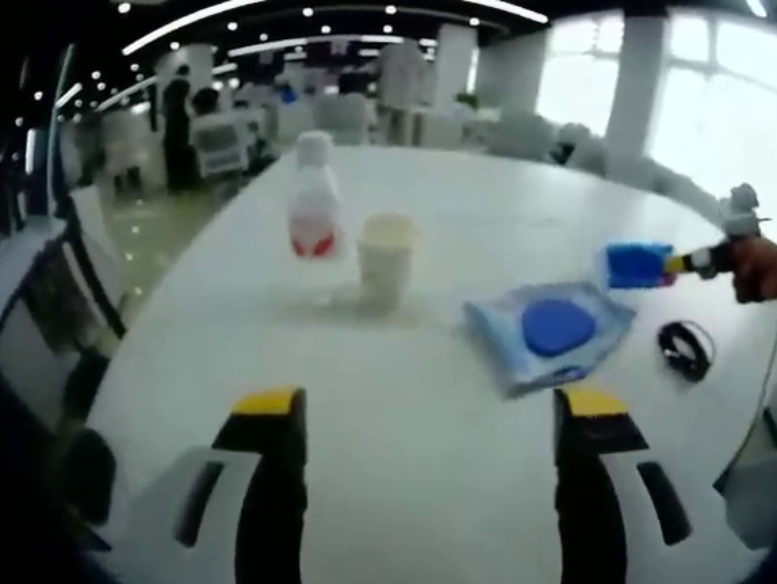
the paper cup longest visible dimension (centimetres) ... 9.9
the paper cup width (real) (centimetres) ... 5.0
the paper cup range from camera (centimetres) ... 27.6
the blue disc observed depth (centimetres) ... 29.1
